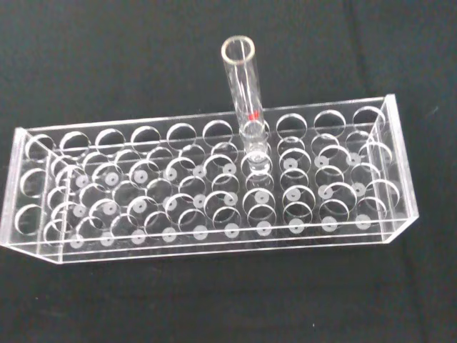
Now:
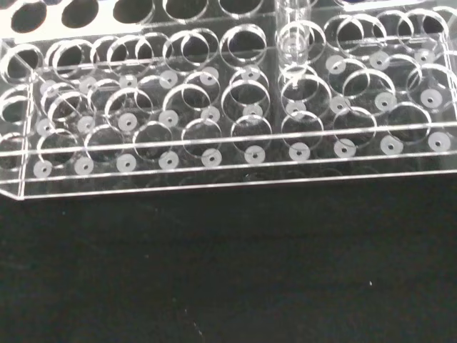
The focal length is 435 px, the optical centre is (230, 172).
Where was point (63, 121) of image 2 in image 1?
[92, 206]
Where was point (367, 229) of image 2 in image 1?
[311, 285]
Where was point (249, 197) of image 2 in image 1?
[228, 261]
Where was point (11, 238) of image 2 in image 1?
[52, 293]
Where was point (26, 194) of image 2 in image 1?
[63, 260]
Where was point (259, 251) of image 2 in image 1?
[234, 302]
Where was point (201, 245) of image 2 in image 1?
[192, 298]
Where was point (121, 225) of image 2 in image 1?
[134, 283]
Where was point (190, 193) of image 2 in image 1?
[184, 258]
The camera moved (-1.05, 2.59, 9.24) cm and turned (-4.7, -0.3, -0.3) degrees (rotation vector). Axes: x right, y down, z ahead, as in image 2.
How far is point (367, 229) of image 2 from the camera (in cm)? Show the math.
Same point in image 1: (311, 285)
Lens distortion: small
Without the rotation = (311, 285) rotated by (4.7, 0.3, 0.3) degrees = (311, 248)
Parallax in x = 311 − 367 = -56 px
Pixels from centre = 311 − 230 = 81 px
Depth = (focal length × move right − pixels from centre × move ahead) / parallax = (435 × (-1.05) − 81 × 9.24) / (-56) = (-456.75 − 748.44) / (-56) = -1205.19 / (-56) = 21.5 cm
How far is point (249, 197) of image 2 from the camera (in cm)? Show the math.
Same point in image 1: (228, 261)
Lens distortion: small
Without the rotation = (228, 261) rotated by (4.7, 0.3, 0.3) degrees = (230, 224)
Parallax in y = 224 − 197 = 27 px
Pixels from centre = 224 − 172 = 52 px
Depth = (focal length × move down − pixels from centre × move ahead) / parallax = (435 × 2.59 − 52 × 9.24) / 27 = (1126.65 − 480.48) / 27 = 646.17 / 27 = 23.9 cm
